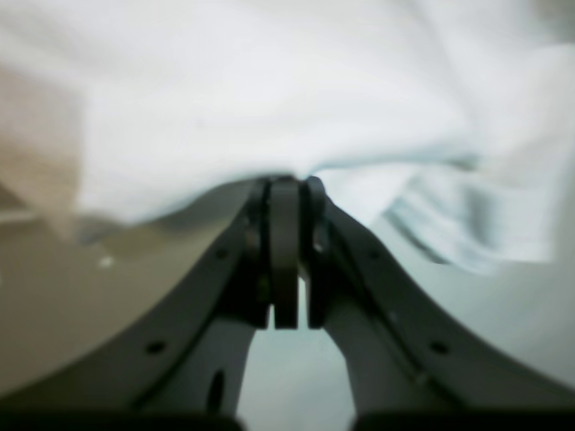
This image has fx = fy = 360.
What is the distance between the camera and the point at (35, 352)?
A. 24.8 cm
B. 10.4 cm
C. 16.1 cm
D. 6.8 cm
C

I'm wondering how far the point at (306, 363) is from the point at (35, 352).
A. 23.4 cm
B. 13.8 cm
B

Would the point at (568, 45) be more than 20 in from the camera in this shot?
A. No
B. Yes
A

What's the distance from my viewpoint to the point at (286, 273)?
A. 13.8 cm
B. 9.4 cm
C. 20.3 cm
B

